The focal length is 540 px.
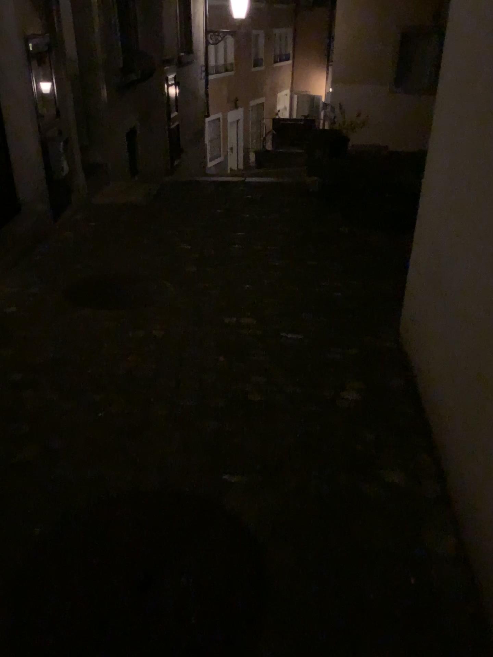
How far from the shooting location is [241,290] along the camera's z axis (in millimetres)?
3668

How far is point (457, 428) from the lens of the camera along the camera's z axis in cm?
178

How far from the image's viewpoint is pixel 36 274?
3.78 metres

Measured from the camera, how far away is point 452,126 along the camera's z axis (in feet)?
6.66

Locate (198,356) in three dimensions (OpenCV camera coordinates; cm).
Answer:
(-24, 18, 276)

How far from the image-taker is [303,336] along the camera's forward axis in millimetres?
3020

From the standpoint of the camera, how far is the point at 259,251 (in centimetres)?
455

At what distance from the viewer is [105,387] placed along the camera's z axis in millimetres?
2453

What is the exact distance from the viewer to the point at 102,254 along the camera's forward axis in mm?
4328

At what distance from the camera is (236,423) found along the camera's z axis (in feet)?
7.36

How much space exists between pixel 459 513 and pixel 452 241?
937 millimetres

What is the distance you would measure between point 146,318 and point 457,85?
199 cm

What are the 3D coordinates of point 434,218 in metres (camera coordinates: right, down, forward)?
(0.78, -0.43, 2.24)

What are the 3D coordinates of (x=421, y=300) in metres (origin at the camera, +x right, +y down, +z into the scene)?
(0.78, -0.09, 2.41)
